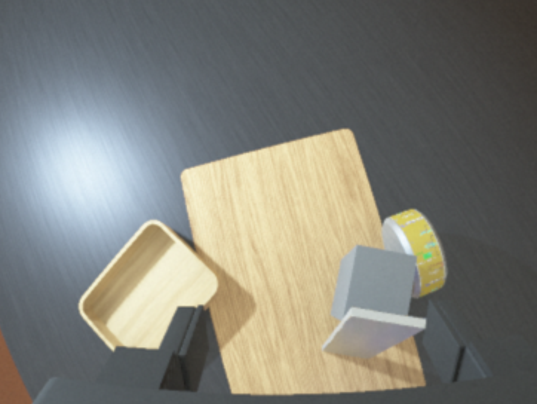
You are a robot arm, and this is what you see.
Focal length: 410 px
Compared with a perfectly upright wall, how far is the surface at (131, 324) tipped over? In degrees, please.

90

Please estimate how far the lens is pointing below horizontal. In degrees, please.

76

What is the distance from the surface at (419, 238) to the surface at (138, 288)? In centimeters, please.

30

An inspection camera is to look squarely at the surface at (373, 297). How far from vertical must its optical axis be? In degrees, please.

0

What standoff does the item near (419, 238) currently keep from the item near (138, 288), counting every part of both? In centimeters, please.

18

